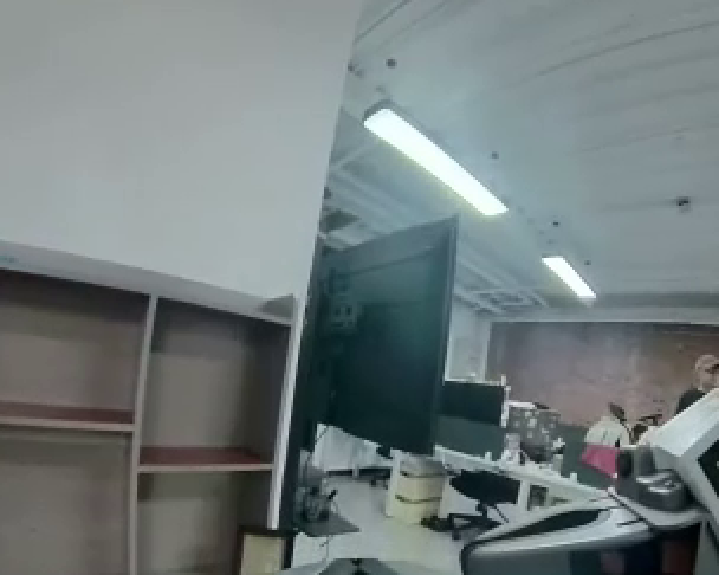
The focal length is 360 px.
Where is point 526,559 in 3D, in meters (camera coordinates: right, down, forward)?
(0.091, 0.137, 0.141)

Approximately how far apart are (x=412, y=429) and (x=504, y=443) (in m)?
1.624

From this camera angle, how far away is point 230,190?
769 millimetres

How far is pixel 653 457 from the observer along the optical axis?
16.4 centimetres

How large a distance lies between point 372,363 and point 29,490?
97.6cm

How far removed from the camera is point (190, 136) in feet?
2.371

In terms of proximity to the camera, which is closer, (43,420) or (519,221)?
(43,420)

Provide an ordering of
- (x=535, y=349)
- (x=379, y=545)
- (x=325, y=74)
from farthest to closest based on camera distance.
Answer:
(x=535, y=349)
(x=379, y=545)
(x=325, y=74)

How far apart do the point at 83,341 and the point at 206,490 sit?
1.277ft

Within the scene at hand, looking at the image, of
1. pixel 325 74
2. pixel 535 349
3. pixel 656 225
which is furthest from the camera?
pixel 535 349

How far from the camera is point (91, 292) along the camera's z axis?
0.549 m

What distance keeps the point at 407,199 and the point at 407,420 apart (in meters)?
2.632

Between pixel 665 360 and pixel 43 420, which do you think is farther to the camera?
pixel 665 360

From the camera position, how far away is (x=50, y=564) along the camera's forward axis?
40.1 cm

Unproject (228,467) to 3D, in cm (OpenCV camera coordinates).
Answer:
(-23.7, 31.2, 55.3)

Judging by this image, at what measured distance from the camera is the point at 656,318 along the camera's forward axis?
398.6cm

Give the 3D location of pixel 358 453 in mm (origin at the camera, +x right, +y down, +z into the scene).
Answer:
(-9, 2062, 4125)

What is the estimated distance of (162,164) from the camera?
0.679 meters

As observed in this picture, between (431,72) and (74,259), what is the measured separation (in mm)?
2069

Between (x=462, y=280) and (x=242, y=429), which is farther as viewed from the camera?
(x=462, y=280)

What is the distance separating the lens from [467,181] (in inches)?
86.20

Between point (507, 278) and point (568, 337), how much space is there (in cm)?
140.0

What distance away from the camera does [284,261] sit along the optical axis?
83.4cm
